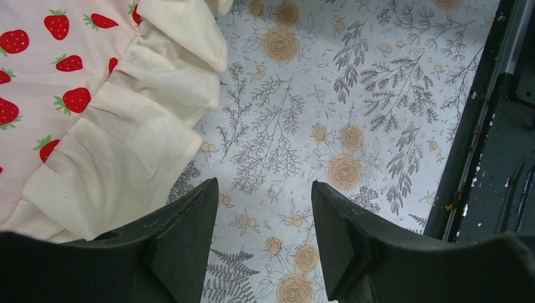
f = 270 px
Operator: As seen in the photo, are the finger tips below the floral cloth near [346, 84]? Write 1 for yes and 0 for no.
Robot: 1
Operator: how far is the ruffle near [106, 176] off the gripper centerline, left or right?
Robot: 9.8 cm to the left
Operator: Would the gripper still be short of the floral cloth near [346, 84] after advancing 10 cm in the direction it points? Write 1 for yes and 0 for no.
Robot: 1
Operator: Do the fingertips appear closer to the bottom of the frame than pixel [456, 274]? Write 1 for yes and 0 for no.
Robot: 0
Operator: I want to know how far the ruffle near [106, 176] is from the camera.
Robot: About 16.6 cm
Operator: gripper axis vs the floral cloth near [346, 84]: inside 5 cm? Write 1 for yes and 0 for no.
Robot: 0
